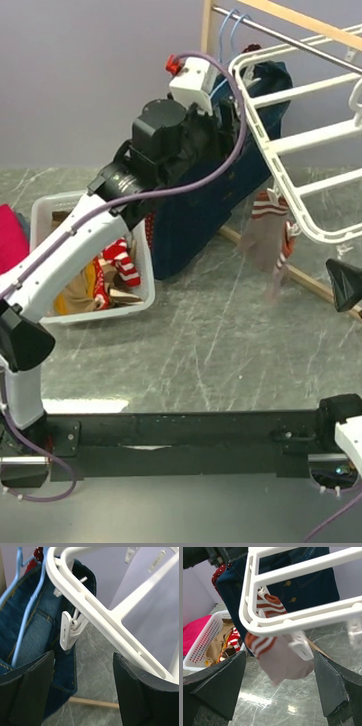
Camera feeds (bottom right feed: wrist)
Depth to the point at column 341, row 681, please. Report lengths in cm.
7.4
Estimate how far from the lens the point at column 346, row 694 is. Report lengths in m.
0.066
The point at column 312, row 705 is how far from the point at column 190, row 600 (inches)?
36.9
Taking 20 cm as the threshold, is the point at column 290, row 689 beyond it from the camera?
yes
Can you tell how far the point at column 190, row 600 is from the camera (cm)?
96.9
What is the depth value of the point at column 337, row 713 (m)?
0.077
